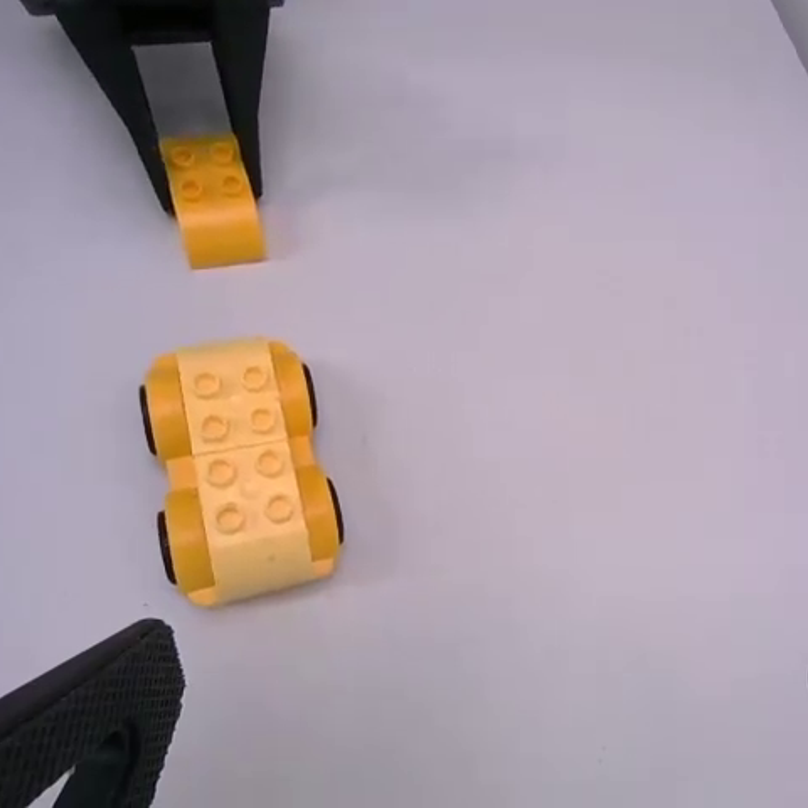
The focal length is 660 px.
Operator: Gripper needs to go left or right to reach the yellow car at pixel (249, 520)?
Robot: Left
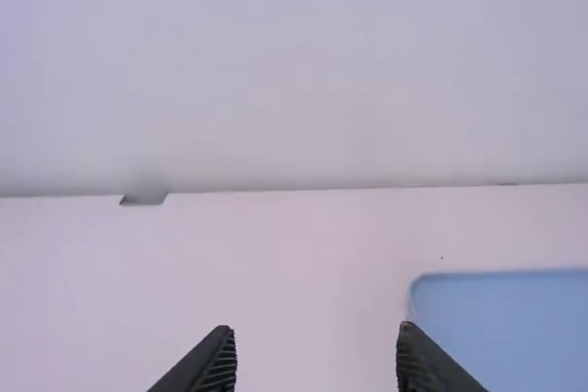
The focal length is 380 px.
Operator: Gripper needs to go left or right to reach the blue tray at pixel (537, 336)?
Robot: Right
